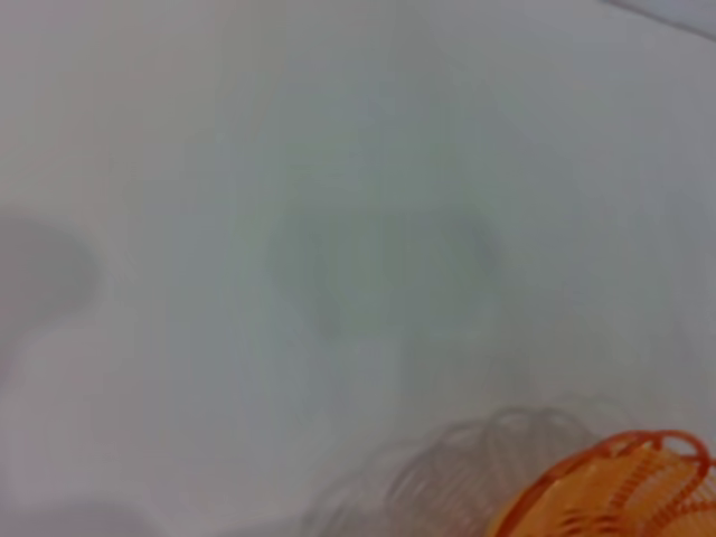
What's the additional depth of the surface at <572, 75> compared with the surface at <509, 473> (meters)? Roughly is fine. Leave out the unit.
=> 0.12
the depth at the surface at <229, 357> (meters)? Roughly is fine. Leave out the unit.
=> 0.23
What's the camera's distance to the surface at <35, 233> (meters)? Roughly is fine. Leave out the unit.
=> 0.21
